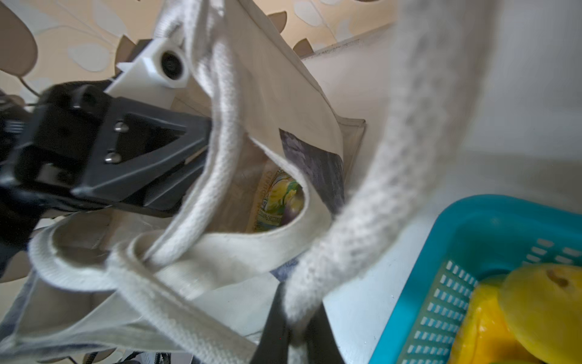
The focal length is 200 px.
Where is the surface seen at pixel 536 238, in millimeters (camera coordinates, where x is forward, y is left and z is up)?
(129, -151, -37)

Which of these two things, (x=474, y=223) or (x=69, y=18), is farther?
(x=69, y=18)

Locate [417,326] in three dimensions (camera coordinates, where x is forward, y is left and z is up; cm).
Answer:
(14.4, -8.4, -9.9)

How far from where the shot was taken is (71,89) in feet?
0.443

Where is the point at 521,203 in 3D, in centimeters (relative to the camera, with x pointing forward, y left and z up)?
(12.9, -14.1, -1.5)

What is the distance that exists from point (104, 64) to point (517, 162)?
767 millimetres

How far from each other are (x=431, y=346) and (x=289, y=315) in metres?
0.166

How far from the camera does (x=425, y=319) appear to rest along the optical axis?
14.9 cm

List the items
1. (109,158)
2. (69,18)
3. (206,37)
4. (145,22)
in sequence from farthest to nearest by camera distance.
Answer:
1. (145,22)
2. (69,18)
3. (109,158)
4. (206,37)

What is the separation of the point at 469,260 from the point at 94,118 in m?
0.298

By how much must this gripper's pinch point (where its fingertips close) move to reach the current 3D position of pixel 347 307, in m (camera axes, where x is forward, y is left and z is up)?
(0.170, -0.065, -0.108)

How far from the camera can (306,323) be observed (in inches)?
2.76

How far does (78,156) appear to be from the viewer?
0.135 meters

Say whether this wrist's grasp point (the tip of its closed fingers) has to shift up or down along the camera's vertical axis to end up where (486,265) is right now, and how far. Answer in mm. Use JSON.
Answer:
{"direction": "down", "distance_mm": 20}

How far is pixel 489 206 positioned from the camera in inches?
5.41

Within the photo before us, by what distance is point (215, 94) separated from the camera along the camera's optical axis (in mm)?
109

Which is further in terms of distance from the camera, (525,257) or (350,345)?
(350,345)

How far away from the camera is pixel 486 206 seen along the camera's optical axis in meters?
0.139

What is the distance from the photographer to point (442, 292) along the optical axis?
0.507ft

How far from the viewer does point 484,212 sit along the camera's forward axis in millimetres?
138

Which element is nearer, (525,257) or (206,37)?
(206,37)

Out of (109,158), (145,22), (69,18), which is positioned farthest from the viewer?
(145,22)

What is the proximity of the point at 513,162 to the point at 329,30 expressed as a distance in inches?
17.97

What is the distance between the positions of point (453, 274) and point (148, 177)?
231mm

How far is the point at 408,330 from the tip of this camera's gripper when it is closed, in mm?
102

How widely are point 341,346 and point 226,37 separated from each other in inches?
12.48

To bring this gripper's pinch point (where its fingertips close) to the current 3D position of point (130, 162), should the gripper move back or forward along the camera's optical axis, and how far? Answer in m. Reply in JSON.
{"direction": "forward", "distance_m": 0.037}
